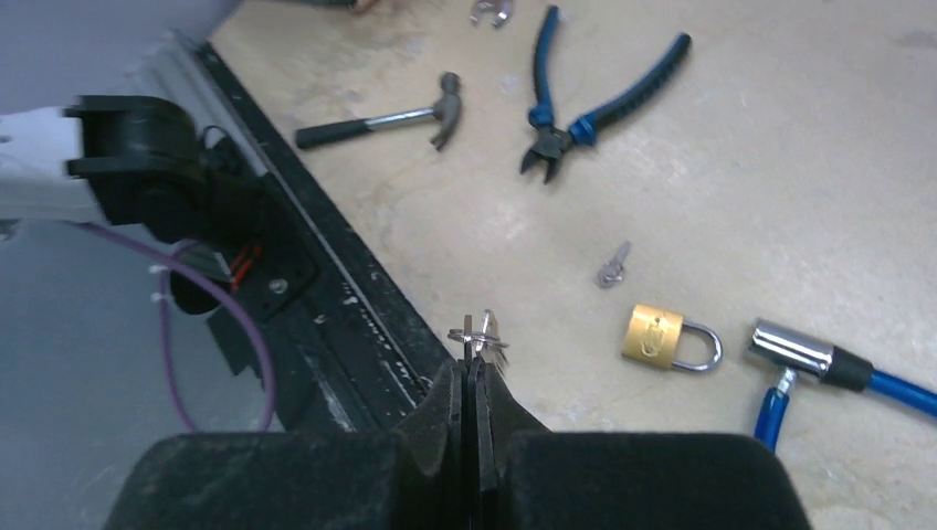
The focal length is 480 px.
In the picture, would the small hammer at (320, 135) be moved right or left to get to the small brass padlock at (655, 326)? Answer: Right.
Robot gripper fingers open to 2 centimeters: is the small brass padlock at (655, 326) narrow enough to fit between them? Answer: No.
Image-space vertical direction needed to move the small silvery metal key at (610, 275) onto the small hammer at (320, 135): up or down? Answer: Up.
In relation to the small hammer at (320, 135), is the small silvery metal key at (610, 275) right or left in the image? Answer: Right.
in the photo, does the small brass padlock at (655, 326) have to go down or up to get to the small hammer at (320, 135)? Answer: Up.
